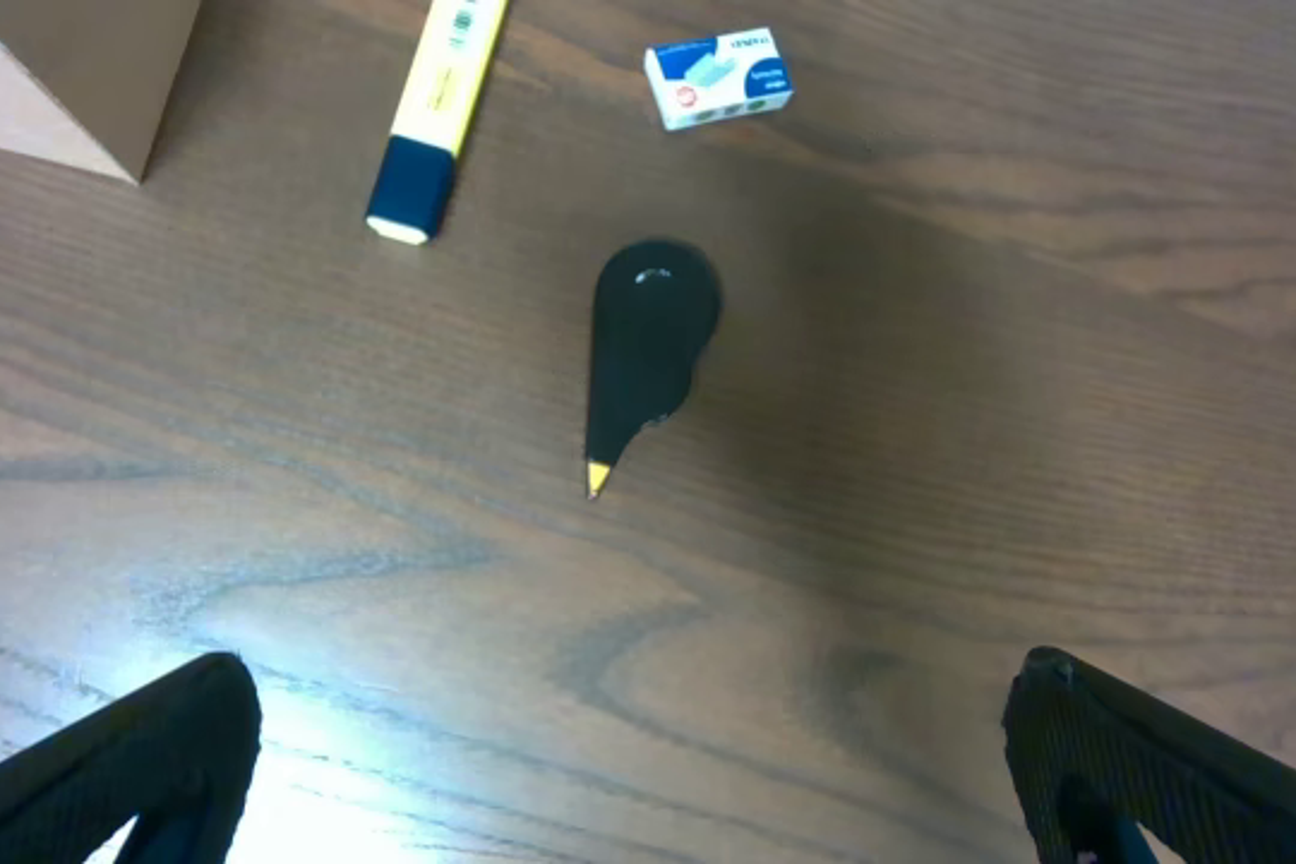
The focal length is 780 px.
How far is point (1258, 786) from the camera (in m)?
0.06
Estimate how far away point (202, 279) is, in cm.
27.5
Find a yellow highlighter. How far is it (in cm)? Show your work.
Position in the image: (454, 49)
Edge pixels: (398, 104), (467, 125)
Span in the image = sqrt((467 - 398)^2 + (125 - 104)^2) = 72 px
Physical span: about 2.6 cm
Depth = focal length * physical span / span in the image = 780 * 2.6 / 72 = 28.2 cm
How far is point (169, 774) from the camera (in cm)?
8.0
